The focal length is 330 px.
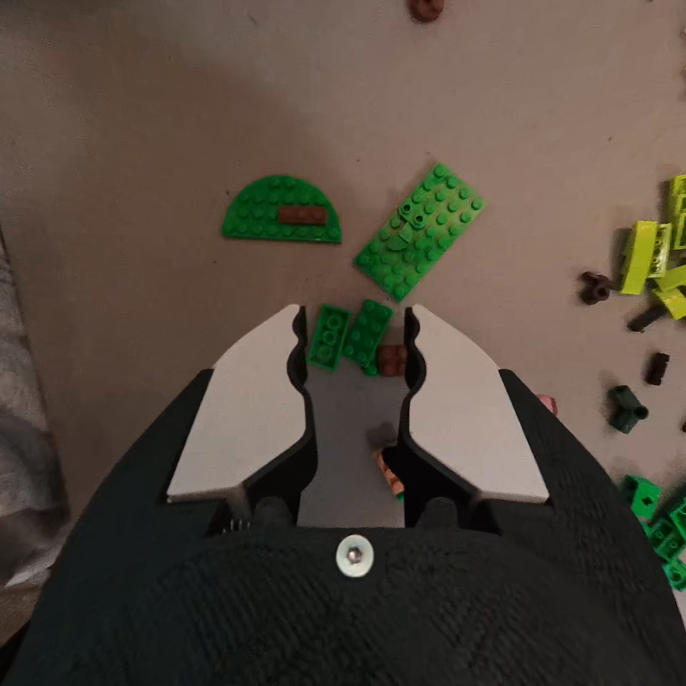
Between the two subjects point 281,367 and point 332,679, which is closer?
point 332,679

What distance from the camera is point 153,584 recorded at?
0.164ft

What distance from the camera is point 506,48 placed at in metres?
0.14

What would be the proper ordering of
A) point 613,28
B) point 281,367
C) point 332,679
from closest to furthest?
1. point 332,679
2. point 281,367
3. point 613,28

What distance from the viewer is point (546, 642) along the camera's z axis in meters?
0.04

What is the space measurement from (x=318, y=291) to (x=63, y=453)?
18.0cm

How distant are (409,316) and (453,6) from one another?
6.14 inches

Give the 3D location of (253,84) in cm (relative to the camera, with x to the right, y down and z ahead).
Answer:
(-4.5, -13.4, 16.5)

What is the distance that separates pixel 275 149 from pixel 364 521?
0.20 meters

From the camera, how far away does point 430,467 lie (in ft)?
0.23

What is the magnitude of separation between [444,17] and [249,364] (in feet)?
0.61

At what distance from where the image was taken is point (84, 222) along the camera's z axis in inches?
7.33

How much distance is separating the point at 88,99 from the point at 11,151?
0.180 ft

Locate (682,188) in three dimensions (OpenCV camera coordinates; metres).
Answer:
(0.155, -0.071, 0.138)

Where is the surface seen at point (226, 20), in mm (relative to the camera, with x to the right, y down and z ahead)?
(-59, -166, 163)

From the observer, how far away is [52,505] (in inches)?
7.96

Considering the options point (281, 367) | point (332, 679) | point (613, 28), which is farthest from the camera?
point (613, 28)

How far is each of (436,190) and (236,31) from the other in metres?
0.13

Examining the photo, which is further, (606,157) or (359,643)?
(606,157)

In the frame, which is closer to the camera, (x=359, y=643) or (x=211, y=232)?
(x=359, y=643)

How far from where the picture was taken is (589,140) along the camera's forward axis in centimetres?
14.4

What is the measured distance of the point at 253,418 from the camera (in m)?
0.08

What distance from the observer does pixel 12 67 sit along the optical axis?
0.18 metres
